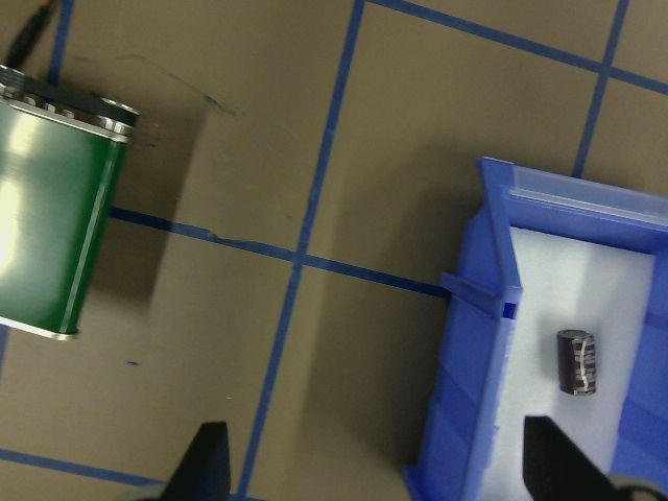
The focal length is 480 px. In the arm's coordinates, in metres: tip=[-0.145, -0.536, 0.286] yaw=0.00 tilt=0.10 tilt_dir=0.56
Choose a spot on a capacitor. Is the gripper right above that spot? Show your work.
Capacitor: pixel (576, 344)
Spot straight below the gripper: (324, 302)
Error right in the image ~ 0.223 m
Error up in the image ~ -0.041 m
Image right, in the arm's axes = (cos(yaw), sin(yaw)) = (cos(0.00), sin(0.00)) = (1.000, 0.000)
Image up, in the arm's axes = (-sin(yaw), cos(yaw)) = (0.000, 1.000)
Move = error right * image right + error up * image up = 0.223 * (1.000, 0.000) + (-0.041) * (0.000, 1.000) = (0.223, -0.041) m
Goal = tip + move = (-0.145, -0.536) + (0.223, -0.041) = (0.078, -0.577) m
Distance to move = sqrt(0.223**2 + (-0.041)**2) = 0.227 m
Lined up (within 0.02 m)? 0.227 >= 0.02, so no
